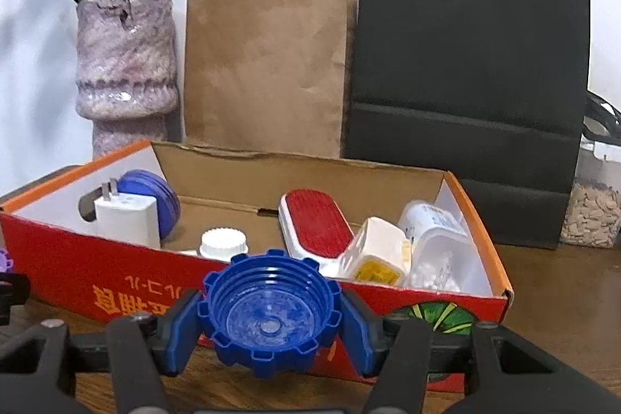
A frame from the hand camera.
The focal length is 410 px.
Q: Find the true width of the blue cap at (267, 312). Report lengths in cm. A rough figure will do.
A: About 5 cm
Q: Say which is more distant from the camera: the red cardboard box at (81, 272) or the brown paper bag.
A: The brown paper bag
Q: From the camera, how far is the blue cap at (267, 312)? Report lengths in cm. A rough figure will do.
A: About 14 cm
